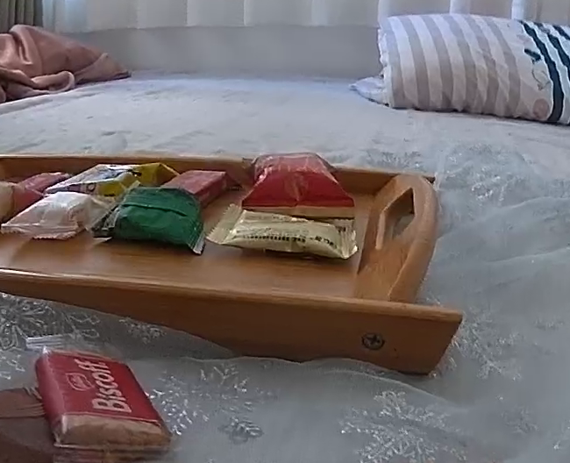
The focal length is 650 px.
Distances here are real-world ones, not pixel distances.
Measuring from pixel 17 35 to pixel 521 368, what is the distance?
4.968 feet

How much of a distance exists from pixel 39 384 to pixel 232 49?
164.0cm

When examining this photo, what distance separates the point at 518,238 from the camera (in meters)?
0.354

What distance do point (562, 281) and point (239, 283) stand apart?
0.521ft

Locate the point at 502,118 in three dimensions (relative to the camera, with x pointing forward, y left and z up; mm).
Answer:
(1151, -393, 216)

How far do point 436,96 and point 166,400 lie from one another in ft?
3.426

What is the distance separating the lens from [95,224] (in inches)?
13.73

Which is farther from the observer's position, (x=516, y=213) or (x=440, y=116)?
(x=440, y=116)

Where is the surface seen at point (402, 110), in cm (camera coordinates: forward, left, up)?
(115.4, -20.6, 22.2)

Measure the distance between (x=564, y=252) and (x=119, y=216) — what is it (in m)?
0.240

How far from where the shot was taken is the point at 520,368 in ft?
0.752

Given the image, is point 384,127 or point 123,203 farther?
point 384,127

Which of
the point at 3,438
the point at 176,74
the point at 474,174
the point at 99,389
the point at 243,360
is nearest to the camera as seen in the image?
the point at 3,438

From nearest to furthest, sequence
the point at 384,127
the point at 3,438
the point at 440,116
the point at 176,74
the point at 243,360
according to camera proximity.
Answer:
the point at 3,438 < the point at 243,360 < the point at 384,127 < the point at 440,116 < the point at 176,74

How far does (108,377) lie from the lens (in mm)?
204

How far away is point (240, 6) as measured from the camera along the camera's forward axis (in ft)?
5.560

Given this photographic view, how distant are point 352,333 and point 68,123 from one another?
2.451 feet

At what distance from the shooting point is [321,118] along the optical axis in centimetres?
92.4

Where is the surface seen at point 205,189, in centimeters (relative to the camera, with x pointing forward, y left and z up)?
(41.4, 5.0, 2.7)

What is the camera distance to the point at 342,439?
18.7cm

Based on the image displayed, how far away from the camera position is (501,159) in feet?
1.613

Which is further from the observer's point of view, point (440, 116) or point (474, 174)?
point (440, 116)

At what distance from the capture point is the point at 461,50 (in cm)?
119.1
